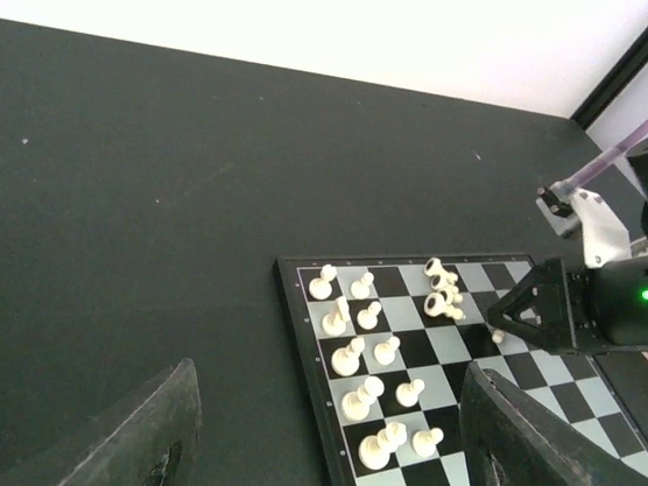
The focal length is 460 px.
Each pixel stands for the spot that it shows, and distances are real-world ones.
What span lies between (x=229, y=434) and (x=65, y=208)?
0.705 feet

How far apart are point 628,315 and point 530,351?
4.99 inches

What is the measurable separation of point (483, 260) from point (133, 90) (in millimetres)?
399

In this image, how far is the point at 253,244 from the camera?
0.391 meters

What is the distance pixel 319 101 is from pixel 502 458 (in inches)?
21.42

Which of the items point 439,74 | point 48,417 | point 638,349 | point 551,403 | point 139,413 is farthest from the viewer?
point 439,74

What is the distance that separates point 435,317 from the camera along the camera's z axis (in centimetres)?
38.2

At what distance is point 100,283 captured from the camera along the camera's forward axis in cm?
32.3

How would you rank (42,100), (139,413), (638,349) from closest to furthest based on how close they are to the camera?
(139,413) < (638,349) < (42,100)

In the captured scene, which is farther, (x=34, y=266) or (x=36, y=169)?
(x=36, y=169)

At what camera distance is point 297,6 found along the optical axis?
0.581 meters

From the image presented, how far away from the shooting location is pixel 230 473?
0.272m

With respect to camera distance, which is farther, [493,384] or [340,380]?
[340,380]

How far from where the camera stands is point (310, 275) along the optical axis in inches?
14.49

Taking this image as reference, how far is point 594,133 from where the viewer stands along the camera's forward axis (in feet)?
2.790

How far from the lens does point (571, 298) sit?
0.298 m

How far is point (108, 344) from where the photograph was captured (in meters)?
0.298

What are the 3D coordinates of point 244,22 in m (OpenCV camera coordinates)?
(-0.103, -0.284, 0.582)

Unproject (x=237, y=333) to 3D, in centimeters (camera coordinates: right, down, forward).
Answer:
(-6.3, 6.6, 33.2)

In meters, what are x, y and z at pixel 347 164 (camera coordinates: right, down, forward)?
(0.027, -0.087, 0.506)

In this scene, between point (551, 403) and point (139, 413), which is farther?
point (551, 403)

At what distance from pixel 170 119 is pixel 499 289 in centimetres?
36.5

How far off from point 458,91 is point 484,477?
76.3cm
